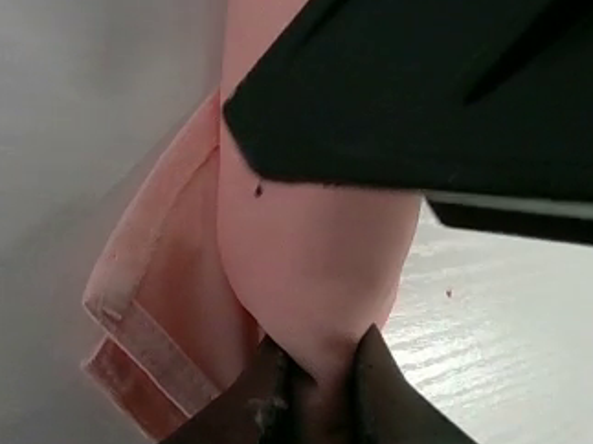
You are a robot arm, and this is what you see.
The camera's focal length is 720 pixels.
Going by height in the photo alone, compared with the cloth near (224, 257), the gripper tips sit lower.
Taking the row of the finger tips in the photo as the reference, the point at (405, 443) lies below it.
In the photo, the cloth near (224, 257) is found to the left of the gripper.
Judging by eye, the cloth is 0.132 meters from the camera.
